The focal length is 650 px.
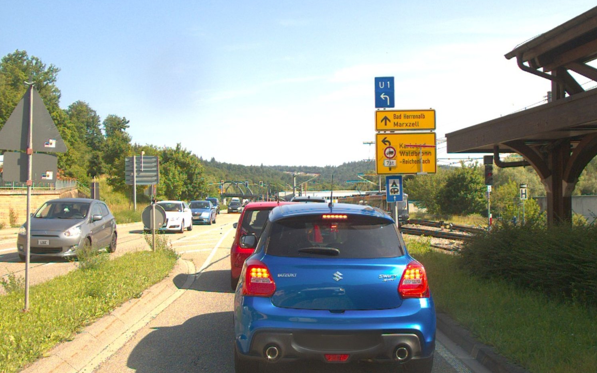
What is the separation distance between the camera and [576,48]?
511 inches

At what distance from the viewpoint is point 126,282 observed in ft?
33.3

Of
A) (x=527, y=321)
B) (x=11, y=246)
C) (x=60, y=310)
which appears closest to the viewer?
(x=527, y=321)

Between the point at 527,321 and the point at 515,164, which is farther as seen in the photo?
the point at 515,164

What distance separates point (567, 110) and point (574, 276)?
251 cm

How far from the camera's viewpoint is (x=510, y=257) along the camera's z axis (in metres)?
10.4

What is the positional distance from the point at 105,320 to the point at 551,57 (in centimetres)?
1003

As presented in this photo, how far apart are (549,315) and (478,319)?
0.86 metres

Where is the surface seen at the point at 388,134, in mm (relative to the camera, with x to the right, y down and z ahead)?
(2682, -1459, 19399)

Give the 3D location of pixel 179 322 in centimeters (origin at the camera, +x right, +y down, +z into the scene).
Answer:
(-151, 164, 811)

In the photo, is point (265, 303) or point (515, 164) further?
point (515, 164)

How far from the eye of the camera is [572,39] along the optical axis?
11661 mm

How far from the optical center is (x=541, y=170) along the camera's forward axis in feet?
43.2

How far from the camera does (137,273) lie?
36.6ft

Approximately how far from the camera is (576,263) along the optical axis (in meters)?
8.12

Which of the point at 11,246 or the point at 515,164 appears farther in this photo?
the point at 11,246

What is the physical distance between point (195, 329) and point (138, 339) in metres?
0.76

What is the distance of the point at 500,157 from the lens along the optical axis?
14.1 metres

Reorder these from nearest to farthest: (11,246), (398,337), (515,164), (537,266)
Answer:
(398,337) < (537,266) < (515,164) < (11,246)

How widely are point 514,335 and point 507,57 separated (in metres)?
8.28

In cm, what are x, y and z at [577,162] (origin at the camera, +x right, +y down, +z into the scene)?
(537, -43, 1259)

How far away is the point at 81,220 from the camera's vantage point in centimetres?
1613

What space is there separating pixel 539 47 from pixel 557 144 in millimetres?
1842
